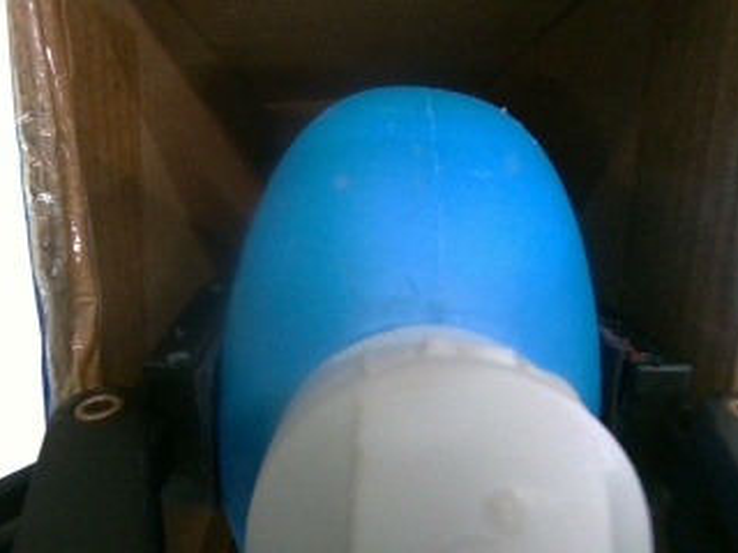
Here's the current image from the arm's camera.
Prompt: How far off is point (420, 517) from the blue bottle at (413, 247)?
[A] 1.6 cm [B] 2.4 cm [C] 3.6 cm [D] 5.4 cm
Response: C

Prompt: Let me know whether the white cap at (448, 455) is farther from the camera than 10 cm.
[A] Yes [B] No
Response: B

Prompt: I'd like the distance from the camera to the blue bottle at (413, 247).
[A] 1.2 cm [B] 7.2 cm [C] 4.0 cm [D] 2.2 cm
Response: B

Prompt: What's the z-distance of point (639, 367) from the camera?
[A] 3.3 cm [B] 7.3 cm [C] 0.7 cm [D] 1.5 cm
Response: B

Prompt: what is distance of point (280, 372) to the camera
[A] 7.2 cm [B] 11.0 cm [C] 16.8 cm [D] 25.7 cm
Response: A

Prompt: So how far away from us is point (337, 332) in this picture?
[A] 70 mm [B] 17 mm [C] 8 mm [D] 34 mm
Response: A

